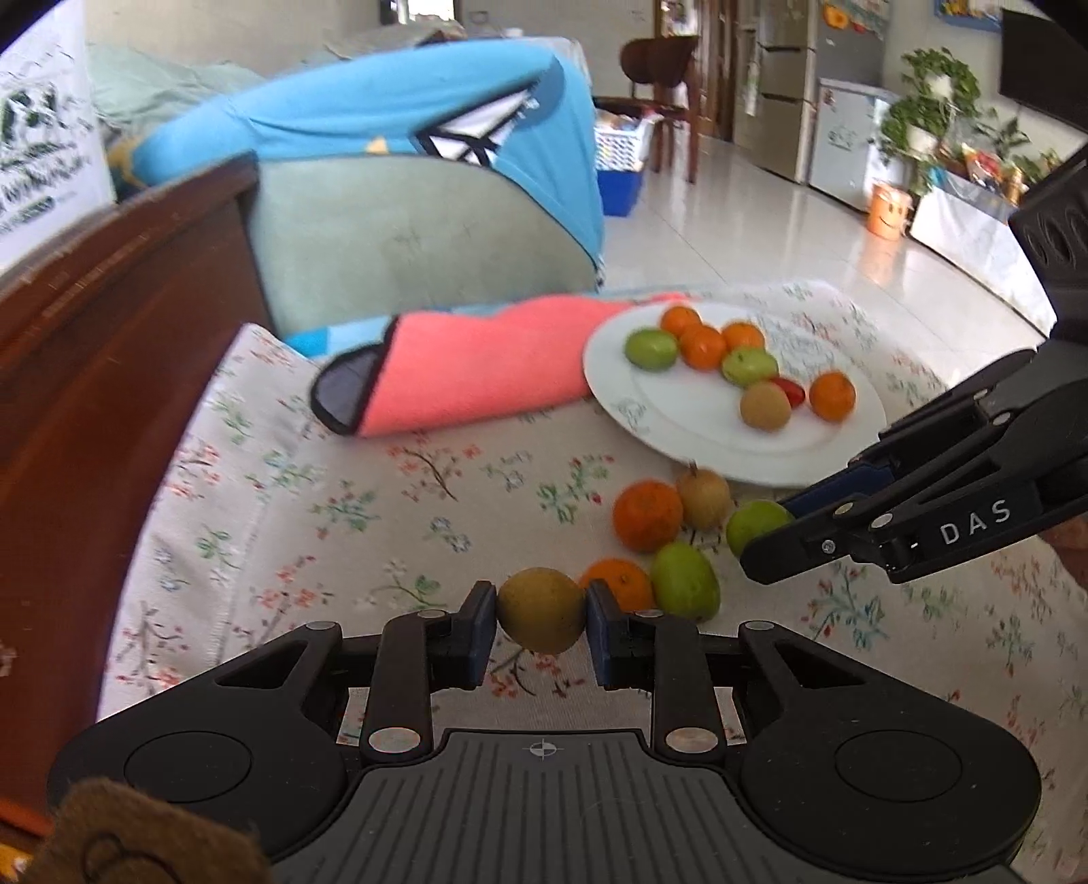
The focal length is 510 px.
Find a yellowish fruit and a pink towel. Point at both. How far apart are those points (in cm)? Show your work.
Yellowish fruit: at (542, 606), depth ≈ 13.6 cm
Pink towel: at (440, 369), depth ≈ 29.8 cm
Difference across the image ≈ 11.6 cm
Depth difference = 29.8 - 13.6 = 16.2 cm
Total distance = √(difference across the image² + depth difference²) = √(11.6² + 16.2²) = 19.9 cm
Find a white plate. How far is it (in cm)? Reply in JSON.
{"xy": [685, 413], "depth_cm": 29.4}
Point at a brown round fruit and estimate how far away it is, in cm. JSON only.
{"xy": [765, 403], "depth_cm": 26.9}
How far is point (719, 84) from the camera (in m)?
3.44
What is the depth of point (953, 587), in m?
0.20
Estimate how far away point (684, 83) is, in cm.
187.7
